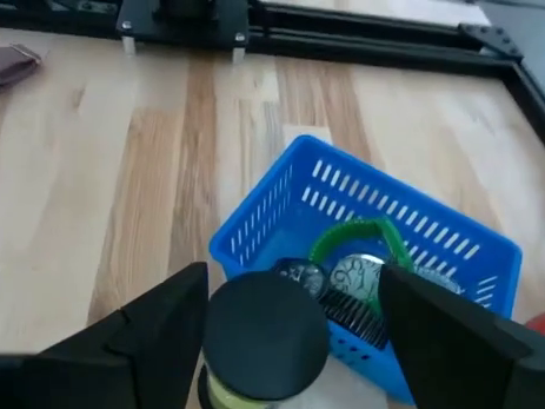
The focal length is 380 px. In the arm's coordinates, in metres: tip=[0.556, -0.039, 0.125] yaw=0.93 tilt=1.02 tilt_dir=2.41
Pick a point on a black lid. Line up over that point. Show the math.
Black lid: pixel (277, 307)
Going straight down, the gripper lands at: (277, 318)
Gap right in the picture ~ 0.000 m
Gap up in the picture ~ 0.004 m
Picture right, in the arm's axes = (cos(yaw), sin(yaw)) = (cos(0.93), sin(0.93)) = (0.598, 0.802)
Picture up, in the arm's axes = (-sin(yaw), cos(yaw)) = (-0.802, 0.598)
Move = gap right * picture right + gap up * picture up = 0.000 * (0.598, 0.802) + 0.004 * (-0.802, 0.598) = (-0.003, 0.002) m
New position = tip + move = (0.556, -0.039) + (-0.003, 0.002) = (0.553, -0.037) m
Distance to move = sqrt((-0.003)**2 + 0.002**2) = 0.004 m
Lined up before moving (within 0.02 m)? 0.004 < 0.02, so yes
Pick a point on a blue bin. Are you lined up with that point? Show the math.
Blue bin: pixel (319, 189)
Going straight down, the gripper lands at: (277, 318)
Gap right in the picture ~ 0.047 m
Gap up in the picture ~ 0.129 m
Picture right, in the arm's axes = (cos(yaw), sin(yaw)) = (cos(0.93), sin(0.93)) = (0.598, 0.802)
Picture up, in the arm's axes = (-sin(yaw), cos(yaw)) = (-0.802, 0.598)
Move = gap right * picture right + gap up * picture up = 0.047 * (0.598, 0.802) + 0.129 * (-0.802, 0.598) = (-0.075, 0.115) m
New position = tip + move = (0.556, -0.039) + (-0.075, 0.115) = (0.481, 0.076) m
Distance to move = sqrt((-0.075)**2 + 0.115**2) = 0.137 m
Lined up (within 0.02 m)? 0.137 >= 0.02, so no
